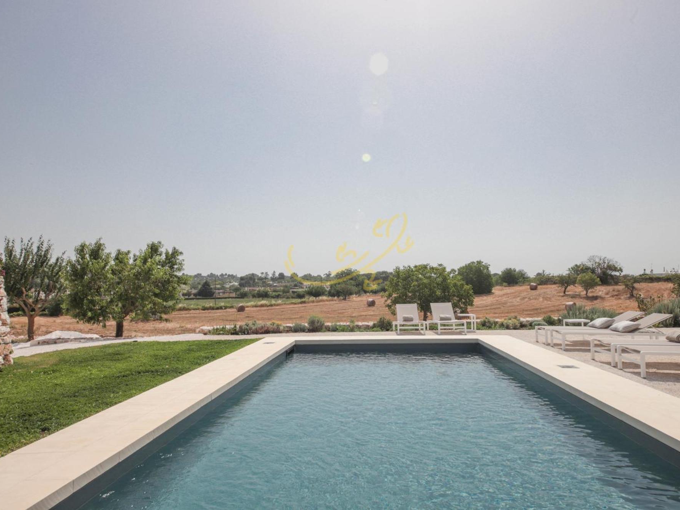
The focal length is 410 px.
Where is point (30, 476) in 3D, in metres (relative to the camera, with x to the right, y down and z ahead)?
(-2.02, 1.45, 2.72)

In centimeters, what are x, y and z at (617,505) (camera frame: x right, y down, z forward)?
(193, 175, 277)

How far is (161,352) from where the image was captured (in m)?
8.32

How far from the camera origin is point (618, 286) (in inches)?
1142

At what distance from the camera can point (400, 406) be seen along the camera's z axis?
4968 mm

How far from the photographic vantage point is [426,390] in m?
5.66

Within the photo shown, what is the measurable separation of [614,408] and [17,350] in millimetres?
11006

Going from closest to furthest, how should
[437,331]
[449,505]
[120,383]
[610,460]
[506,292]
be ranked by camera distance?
[449,505]
[610,460]
[120,383]
[437,331]
[506,292]

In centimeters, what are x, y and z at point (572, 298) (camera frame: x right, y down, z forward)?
(1549, 293, 2656)

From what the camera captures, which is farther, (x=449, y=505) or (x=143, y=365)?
(x=143, y=365)

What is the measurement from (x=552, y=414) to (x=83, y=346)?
9.92 m

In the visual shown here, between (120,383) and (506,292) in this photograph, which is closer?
(120,383)

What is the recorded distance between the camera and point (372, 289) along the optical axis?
45.7 metres

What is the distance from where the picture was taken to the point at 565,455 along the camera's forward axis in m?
3.55

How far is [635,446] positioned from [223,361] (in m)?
5.76

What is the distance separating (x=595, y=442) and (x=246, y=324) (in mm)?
9685

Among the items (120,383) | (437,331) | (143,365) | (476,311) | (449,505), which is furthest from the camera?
(476,311)

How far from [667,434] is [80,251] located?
13.2m

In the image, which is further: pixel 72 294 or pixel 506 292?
pixel 506 292

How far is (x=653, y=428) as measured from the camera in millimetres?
3303

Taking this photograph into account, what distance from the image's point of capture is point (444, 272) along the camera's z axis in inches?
539

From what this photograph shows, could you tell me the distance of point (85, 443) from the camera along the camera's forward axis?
3.31m

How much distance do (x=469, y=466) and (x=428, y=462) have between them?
0.34 metres
